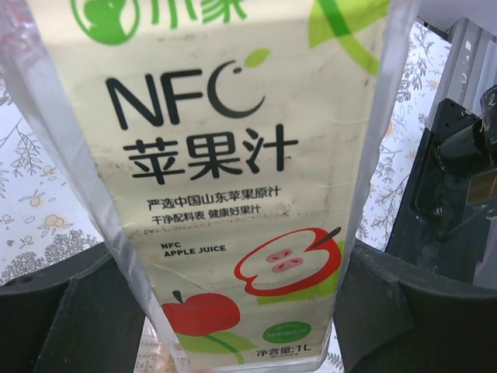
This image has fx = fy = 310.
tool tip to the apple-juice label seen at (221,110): 0.10 m
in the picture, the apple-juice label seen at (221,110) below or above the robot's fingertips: above
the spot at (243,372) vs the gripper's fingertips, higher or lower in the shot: lower
